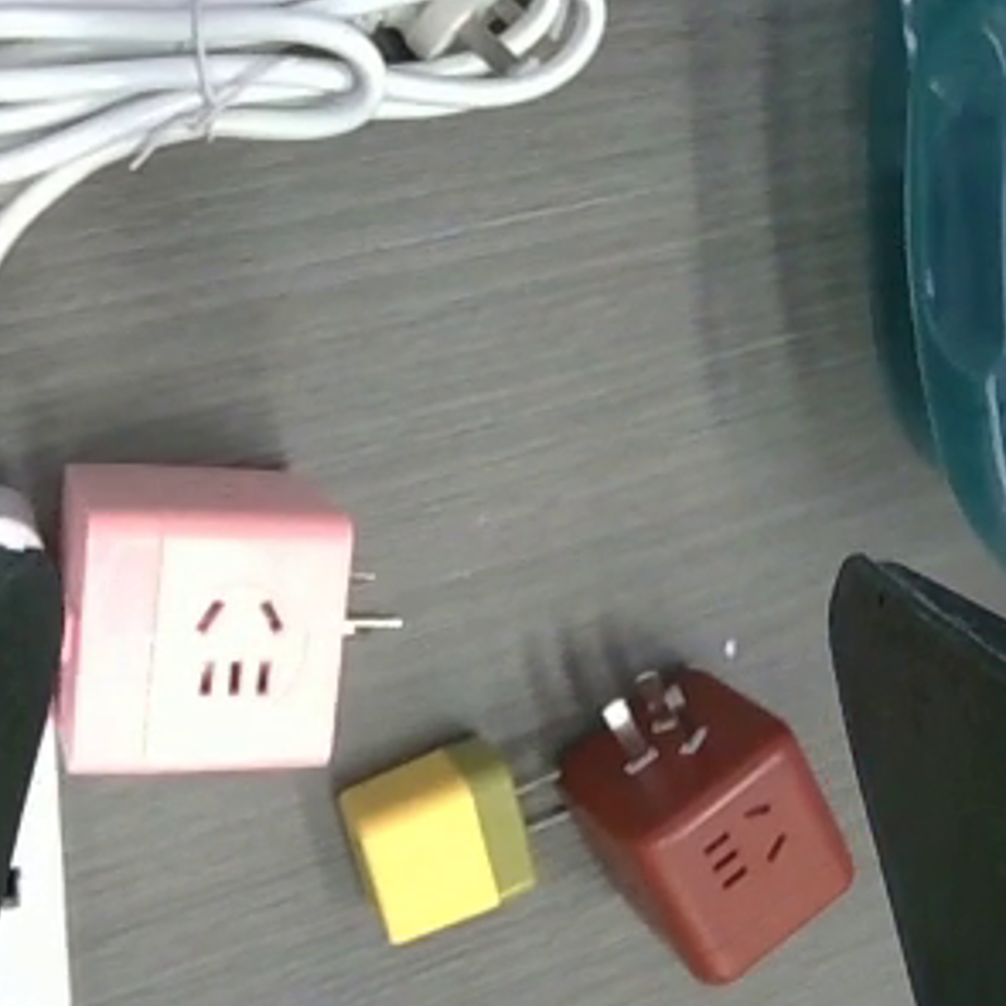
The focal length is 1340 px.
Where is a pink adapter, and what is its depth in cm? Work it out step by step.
Location: (209, 574)
Edge pixels: (228, 468), (228, 768)
Apparent span = 768 - 468 = 300 px
Actual span ~ 7.0 cm
Depth = focal length * actual span / apparent span = 1340 * 7.0 / 300 = 31.3 cm
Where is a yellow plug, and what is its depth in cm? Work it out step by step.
Location: (438, 826)
Edge pixels: (363, 869), (518, 809)
Apparent span = sqrt((518 - 363)**2 + (869 - 809)**2) = 166 px
Actual span ~ 4.5 cm
Depth = focal length * actual span / apparent span = 1340 * 4.5 / 166 = 36.3 cm
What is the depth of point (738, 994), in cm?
43.9
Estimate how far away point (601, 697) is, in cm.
40.1
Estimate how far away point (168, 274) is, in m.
0.336
